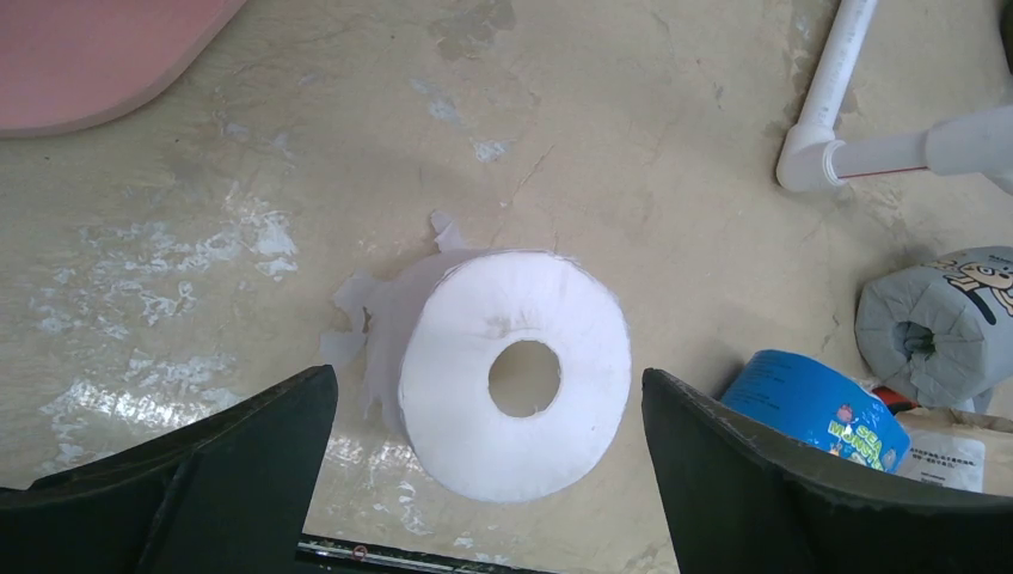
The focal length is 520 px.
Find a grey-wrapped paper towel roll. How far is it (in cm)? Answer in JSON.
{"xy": [933, 322], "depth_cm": 40.1}
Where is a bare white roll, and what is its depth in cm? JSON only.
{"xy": [473, 301], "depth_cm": 21.4}
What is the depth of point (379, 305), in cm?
29.5
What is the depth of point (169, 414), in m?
0.262
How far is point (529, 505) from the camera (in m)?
0.348
